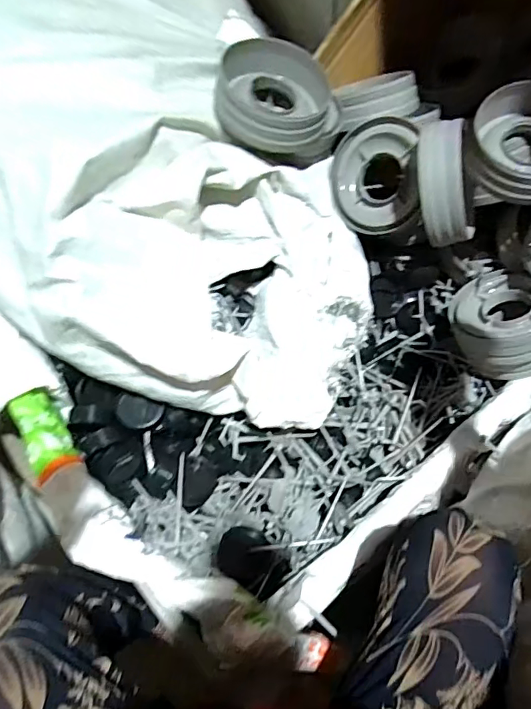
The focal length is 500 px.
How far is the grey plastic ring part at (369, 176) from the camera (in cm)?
77.6
